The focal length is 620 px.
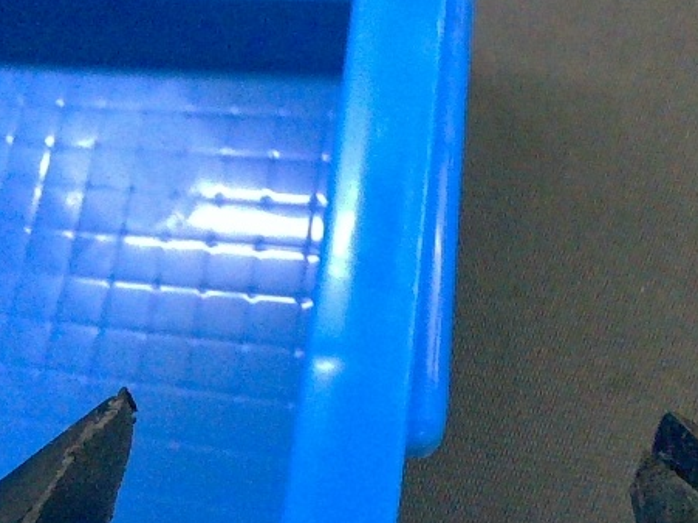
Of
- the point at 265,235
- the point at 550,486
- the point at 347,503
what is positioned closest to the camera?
the point at 347,503

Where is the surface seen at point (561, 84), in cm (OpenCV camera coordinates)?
(10.1, -8.4, 30.1)

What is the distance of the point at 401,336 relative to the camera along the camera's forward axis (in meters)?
0.09

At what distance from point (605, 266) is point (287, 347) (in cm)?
13.9

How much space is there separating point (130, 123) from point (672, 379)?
0.859 ft

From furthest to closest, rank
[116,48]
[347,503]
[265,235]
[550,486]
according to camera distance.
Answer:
[116,48]
[265,235]
[550,486]
[347,503]

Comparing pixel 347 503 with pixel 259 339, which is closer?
pixel 347 503

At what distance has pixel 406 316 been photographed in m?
0.09

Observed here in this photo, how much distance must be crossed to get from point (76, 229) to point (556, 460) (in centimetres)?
22.6

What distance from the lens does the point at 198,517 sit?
0.23 m

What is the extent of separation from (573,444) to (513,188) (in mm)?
113

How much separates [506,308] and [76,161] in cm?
20.7

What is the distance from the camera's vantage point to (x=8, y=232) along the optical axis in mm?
278

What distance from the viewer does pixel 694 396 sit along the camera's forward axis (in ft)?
0.81

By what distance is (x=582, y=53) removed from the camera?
0.31 meters

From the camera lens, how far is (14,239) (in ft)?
0.91

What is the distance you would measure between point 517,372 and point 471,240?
60mm

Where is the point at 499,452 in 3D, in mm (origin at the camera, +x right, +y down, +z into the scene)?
(59, 75, 244)

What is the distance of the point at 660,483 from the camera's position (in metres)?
0.10

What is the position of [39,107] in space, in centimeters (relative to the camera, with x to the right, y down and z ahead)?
(-15.2, -7.6, 29.9)

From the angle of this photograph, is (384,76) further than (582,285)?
No

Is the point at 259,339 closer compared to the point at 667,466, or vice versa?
the point at 667,466

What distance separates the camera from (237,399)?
0.804ft
